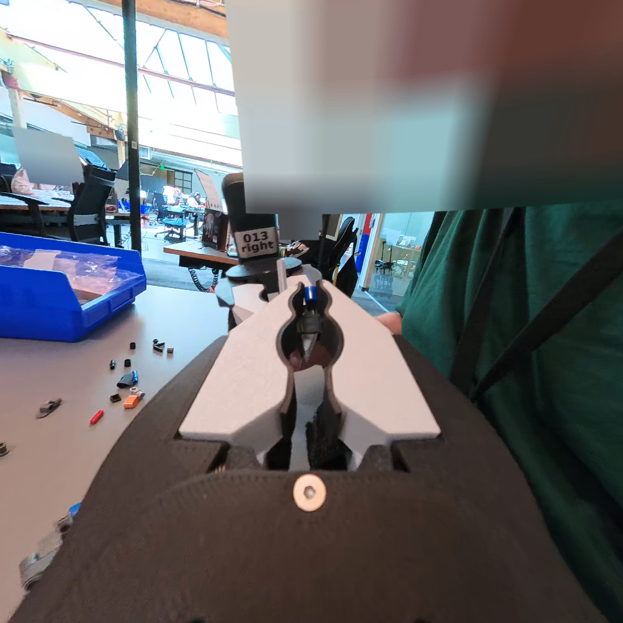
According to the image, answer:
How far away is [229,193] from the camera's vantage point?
0.732ft

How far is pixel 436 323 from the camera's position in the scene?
0.253 m

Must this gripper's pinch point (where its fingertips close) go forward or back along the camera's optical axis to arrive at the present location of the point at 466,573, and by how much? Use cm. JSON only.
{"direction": "back", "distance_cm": 11.2}

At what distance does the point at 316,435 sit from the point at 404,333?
151mm

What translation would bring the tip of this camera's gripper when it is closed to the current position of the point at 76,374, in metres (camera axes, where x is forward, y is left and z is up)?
(0.151, 0.272, -0.089)

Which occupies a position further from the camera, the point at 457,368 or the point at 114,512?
the point at 457,368

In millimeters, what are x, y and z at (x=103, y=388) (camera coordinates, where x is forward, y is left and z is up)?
(292, 232, -86)

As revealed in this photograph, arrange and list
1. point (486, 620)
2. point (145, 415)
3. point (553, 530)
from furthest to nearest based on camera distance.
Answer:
point (553, 530) > point (145, 415) > point (486, 620)

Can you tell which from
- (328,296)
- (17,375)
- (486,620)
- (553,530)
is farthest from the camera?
(17,375)

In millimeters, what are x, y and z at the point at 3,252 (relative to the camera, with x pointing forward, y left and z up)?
(460, 542, 104)

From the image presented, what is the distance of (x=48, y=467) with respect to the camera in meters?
0.202

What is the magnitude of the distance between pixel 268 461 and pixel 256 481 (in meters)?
0.214

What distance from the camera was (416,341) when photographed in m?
0.277

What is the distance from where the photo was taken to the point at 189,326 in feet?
1.551

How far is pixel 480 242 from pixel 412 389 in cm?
21.8

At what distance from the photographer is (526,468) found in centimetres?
16.1

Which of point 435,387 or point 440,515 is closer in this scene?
point 440,515

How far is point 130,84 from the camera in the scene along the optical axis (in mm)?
1186

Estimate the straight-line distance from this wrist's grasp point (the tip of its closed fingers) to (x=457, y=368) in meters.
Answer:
0.150

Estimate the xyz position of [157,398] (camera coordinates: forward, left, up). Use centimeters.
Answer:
(7.2, 4.2, -2.4)

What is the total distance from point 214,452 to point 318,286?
8.5 cm

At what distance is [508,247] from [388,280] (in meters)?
4.512

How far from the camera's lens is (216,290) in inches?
8.63

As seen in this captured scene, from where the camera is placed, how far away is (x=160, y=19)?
3096mm

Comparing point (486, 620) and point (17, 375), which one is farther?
point (17, 375)

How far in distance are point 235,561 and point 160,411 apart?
1.61 inches

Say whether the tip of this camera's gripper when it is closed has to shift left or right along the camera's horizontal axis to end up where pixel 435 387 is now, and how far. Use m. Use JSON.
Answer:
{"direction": "right", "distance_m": 0.035}
